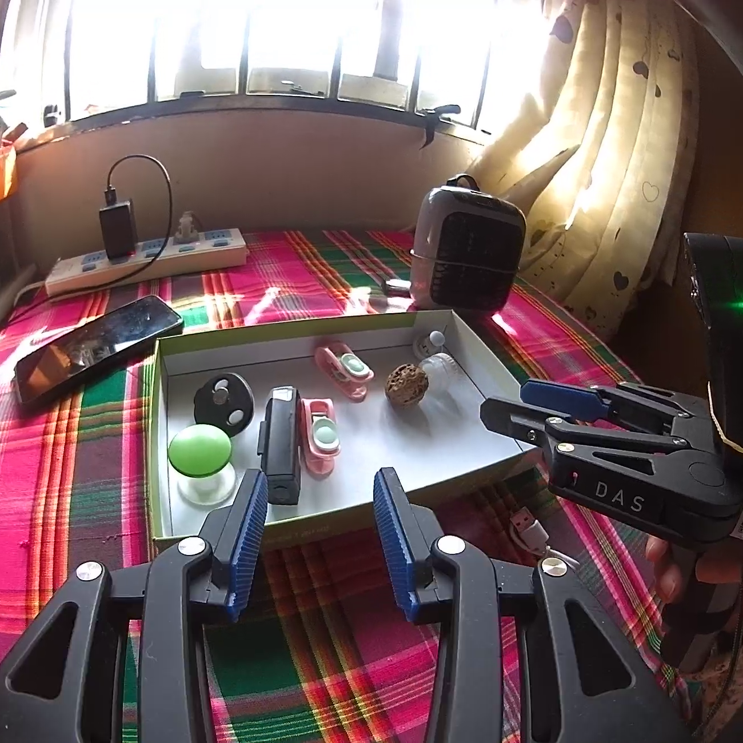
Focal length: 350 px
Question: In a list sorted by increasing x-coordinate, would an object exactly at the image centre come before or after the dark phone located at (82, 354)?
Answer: after

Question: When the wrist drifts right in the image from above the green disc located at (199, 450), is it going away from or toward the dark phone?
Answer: away from

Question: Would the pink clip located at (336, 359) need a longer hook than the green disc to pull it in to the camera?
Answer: yes

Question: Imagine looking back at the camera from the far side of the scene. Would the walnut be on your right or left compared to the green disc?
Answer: left

